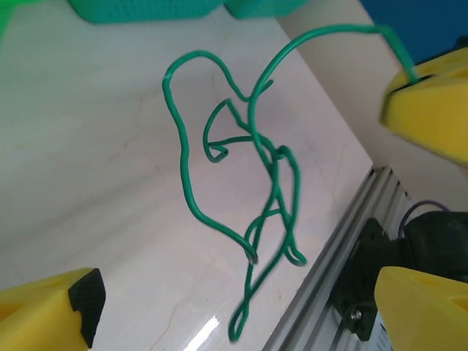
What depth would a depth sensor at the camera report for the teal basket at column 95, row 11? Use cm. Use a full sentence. Seen from the camera, the teal basket at column 95, row 11 lies at a depth of 27.3 cm.
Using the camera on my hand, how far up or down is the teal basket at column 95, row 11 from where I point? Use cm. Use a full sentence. From the hand camera's perspective, the teal basket at column 95, row 11 is offset from the gripper centerline by 9.5 cm up.
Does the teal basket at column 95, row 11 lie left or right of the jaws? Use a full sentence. The teal basket at column 95, row 11 lies to the gripper's left.
